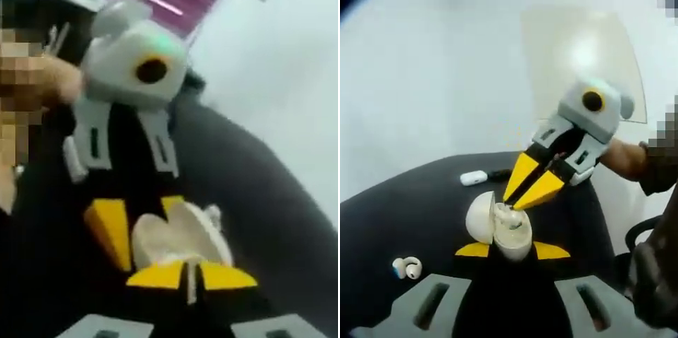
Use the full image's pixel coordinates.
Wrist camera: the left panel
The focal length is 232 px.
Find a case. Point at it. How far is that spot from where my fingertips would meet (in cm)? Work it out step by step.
Where the fingertips would meet: at (212, 250), depth ≈ 12.8 cm
Case: at (176, 236), depth ≈ 14.3 cm
Forward = object depth - fingertip depth = 14.3 - 12.8 = 1.5 cm
Right of the fingertips ≈ -2.2 cm
Down from the fingertips ≈ -0.3 cm
Distance = √(forward² + right² + down²) = √(1.5² + (-2.2)² + (-0.3)²) = 2.7 cm
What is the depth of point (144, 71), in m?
0.160
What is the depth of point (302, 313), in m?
0.185
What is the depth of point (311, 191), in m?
0.666
